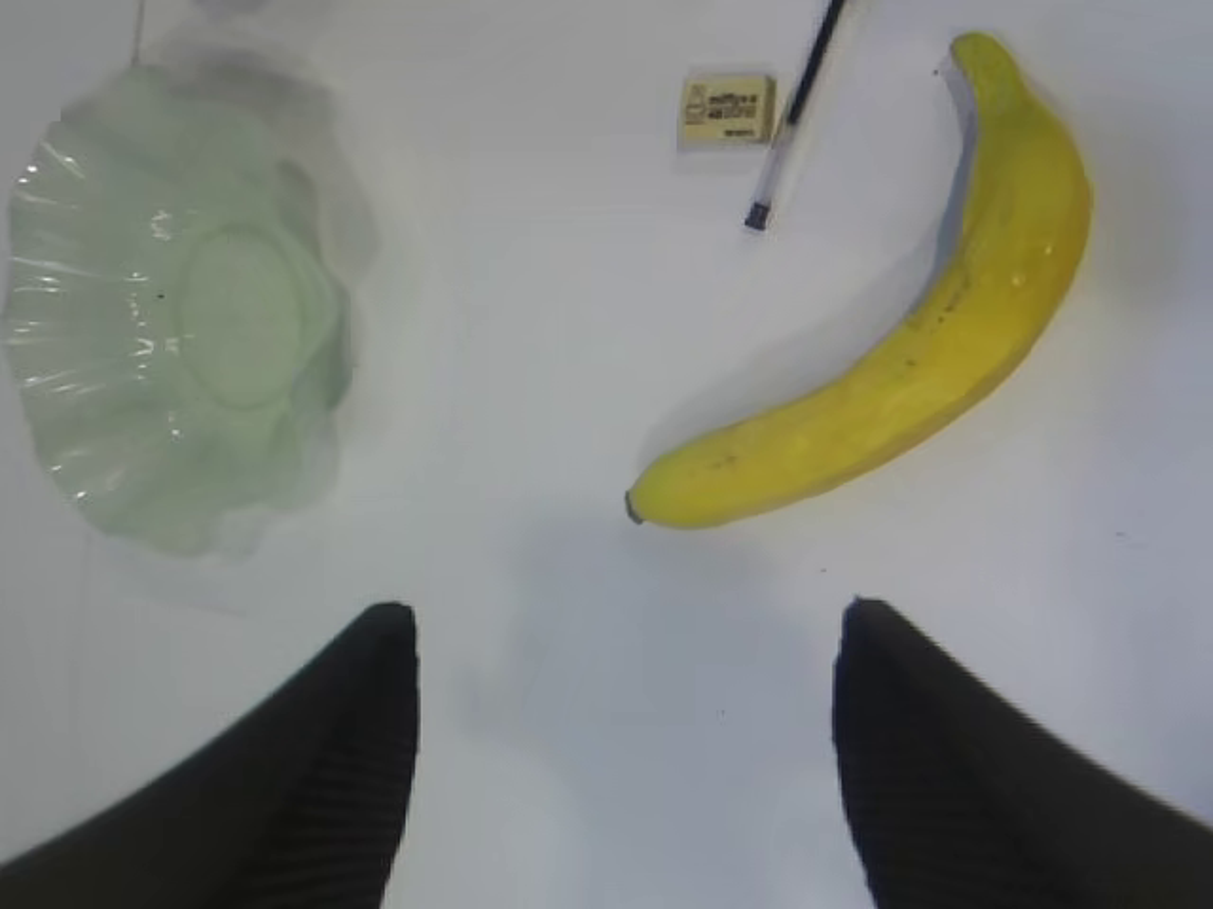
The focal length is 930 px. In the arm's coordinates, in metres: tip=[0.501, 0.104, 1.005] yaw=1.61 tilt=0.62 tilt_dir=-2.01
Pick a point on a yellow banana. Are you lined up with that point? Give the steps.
Yellow banana: pixel (910, 341)
Where the gripper would land, going straight down: (981, 469)
Gap right in the picture: about -0.014 m
Gap up in the picture: about 0.043 m
Picture right, in the arm's axes = (cos(yaw), sin(yaw)) = (cos(1.61), sin(1.61)) = (-0.039, 0.999)
Picture up, in the arm's axes = (-sin(yaw), cos(yaw)) = (-0.999, -0.039)
Move = gap right * picture right + gap up * picture up = -0.014 * (-0.039, 0.999) + 0.043 * (-0.999, -0.039) = (-0.042, -0.016) m
Goal = tip + move = (0.501, 0.104) + (-0.042, -0.016) = (0.459, 0.088) m
Distance to move = sqrt((-0.042)^2 + (-0.016)^2) = 0.045 m
Lined up (within 0.02 m)? 0.045 >= 0.02, so no
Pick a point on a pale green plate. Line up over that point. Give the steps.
Pale green plate: pixel (76, 436)
Where the gripper would land, going straight down: (981, 469)
Gap right in the picture: about -0.416 m
Gap up in the picture: about -0.012 m (measured parallel to the ground, though from here the point appears above the landing spot)
Picture right, in the arm's axes = (cos(yaw), sin(yaw)) = (cos(1.61), sin(1.61)) = (-0.039, 0.999)
Picture up, in the arm's axes = (-sin(yaw), cos(yaw)) = (-0.999, -0.039)
Move = gap right * picture right + gap up * picture up = -0.416 * (-0.039, 0.999) + (-0.012) * (-0.999, -0.039) = (0.028, -0.415) m
Goal = tip + move = (0.501, 0.104) + (0.028, -0.415) = (0.529, -0.311) m
Distance to move = sqrt(0.028^2 + (-0.415)^2) = 0.416 m
Lined up to begin with (within 0.02 m)? 0.416 >= 0.02, so no
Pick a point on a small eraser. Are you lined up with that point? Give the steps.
Small eraser: pixel (724, 112)
Where the gripper would land, going straight down: (981, 469)
Gap right in the picture: about -0.087 m
Gap up in the picture: about 0.122 m
Picture right, in the arm's axes = (cos(yaw), sin(yaw)) = (cos(1.61), sin(1.61)) = (-0.039, 0.999)
Picture up, in the arm's axes = (-sin(yaw), cos(yaw)) = (-0.999, -0.039)
Move = gap right * picture right + gap up * picture up = -0.087 * (-0.039, 0.999) + 0.122 * (-0.999, -0.039) = (-0.118, -0.092) m
Goal = tip + move = (0.501, 0.104) + (-0.118, -0.092) = (0.383, 0.012) m
Distance to move = sqrt((-0.118)^2 + (-0.092)^2) = 0.150 m
Lined up (within 0.02 m)? 0.150 >= 0.02, so no
